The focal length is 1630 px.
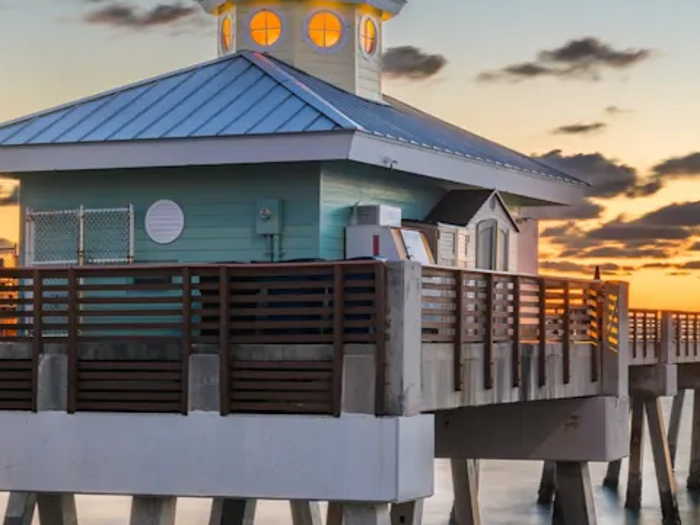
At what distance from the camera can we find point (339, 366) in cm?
1446

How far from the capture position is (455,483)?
2885cm

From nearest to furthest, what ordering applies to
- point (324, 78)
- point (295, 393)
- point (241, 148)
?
point (295, 393) < point (241, 148) < point (324, 78)

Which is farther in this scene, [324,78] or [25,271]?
[324,78]

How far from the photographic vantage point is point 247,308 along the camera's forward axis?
606 inches

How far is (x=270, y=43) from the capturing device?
2287 cm

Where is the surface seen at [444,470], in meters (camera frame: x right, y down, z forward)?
(3.14, 6.93, 54.52)

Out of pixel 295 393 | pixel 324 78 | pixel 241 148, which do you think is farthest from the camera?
pixel 324 78

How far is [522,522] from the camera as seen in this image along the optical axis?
120 ft

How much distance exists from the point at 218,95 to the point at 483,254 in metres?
4.31

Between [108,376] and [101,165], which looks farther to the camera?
[101,165]

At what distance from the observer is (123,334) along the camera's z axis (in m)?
16.0

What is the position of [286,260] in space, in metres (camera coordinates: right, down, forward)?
(-0.73, -0.03, 19.07)

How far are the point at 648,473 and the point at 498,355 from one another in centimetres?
3217

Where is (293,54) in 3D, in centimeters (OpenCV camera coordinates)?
(-77, -289, 2282)

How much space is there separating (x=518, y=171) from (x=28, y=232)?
659 centimetres

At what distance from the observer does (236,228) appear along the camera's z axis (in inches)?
758

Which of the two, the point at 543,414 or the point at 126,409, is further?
the point at 543,414

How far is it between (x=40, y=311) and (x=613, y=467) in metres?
29.6

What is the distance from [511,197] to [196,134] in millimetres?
5962

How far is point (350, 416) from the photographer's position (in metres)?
14.4

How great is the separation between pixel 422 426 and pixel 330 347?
42.6 inches

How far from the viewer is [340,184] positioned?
19171 mm
